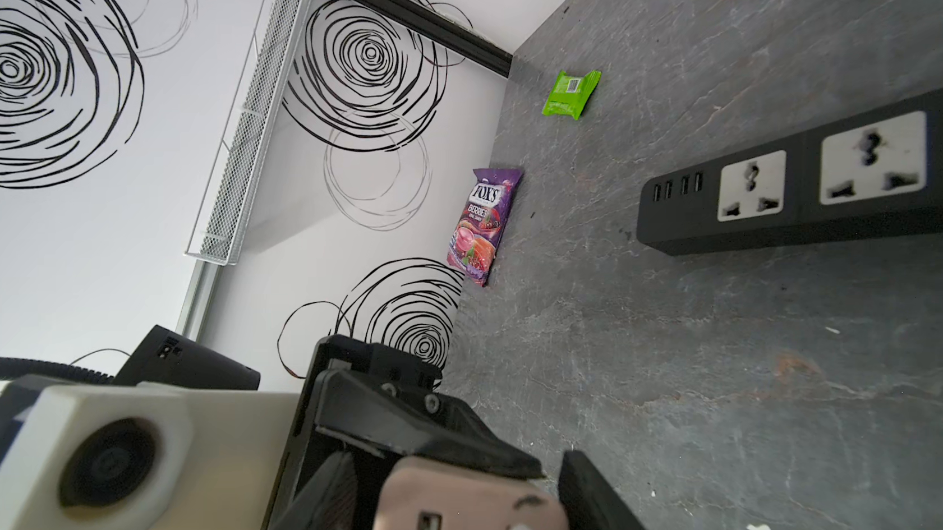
> how much do i slide the jaws over and up or down so they're lined up on the black power strip @ (904, 169)
Right by 188 millimetres and up by 46 millimetres
> What's the camera's distance to the black power strip @ (904, 169)?
Roughly 160 millimetres
